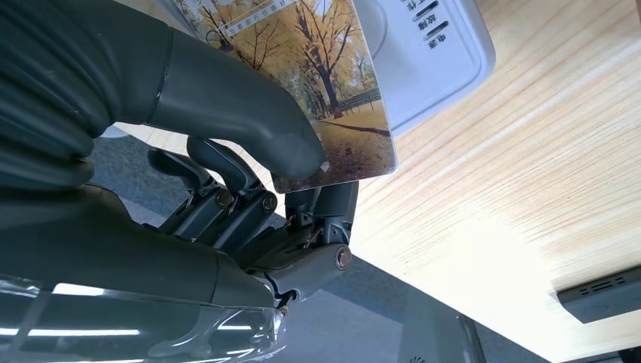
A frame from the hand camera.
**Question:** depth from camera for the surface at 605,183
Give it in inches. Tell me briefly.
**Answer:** Relative to the camera, the surface at 605,183 sits at a depth of 7.9 inches.

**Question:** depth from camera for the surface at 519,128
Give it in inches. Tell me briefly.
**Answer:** Relative to the camera, the surface at 519,128 sits at a depth of 6.9 inches.

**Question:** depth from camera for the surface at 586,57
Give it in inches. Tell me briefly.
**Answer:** Relative to the camera, the surface at 586,57 sits at a depth of 5.8 inches.

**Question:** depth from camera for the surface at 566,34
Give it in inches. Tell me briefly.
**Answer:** Relative to the camera, the surface at 566,34 sits at a depth of 5.6 inches.

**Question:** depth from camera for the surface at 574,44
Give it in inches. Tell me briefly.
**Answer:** Relative to the camera, the surface at 574,44 sits at a depth of 5.7 inches.

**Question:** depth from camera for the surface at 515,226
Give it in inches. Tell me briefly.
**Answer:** Relative to the camera, the surface at 515,226 sits at a depth of 9.1 inches.

